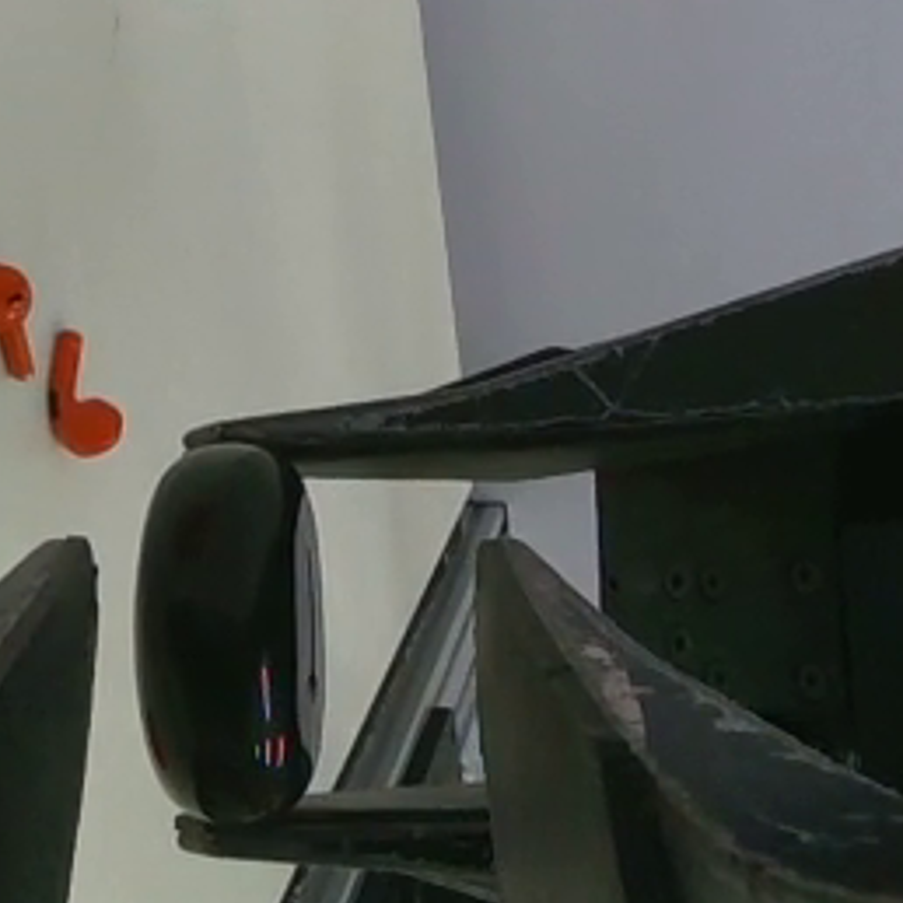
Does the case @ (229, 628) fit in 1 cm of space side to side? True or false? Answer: false
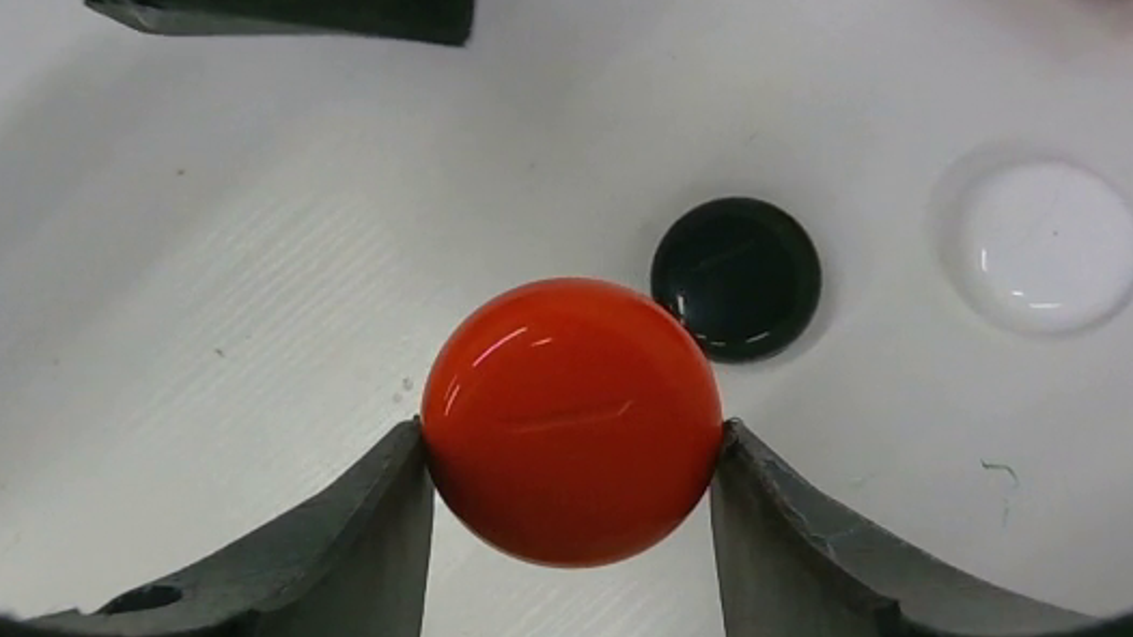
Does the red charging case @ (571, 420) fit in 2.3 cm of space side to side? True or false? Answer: false
